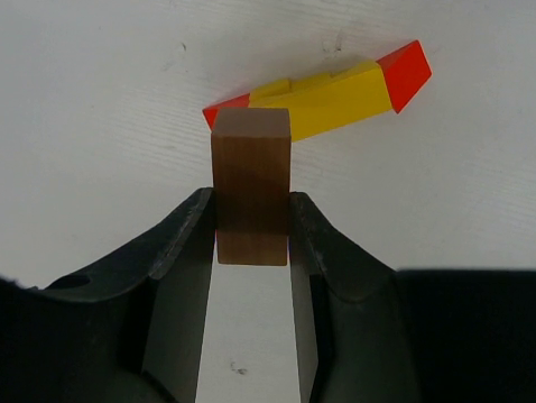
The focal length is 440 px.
Quick check: the wood block near (249,137) wider than 1.8in?
No
What is the real-world size of the wood block near (249,137) at its longest? Tell me briefly.
The maximum extent of the wood block near (249,137) is roughly 2.1in.
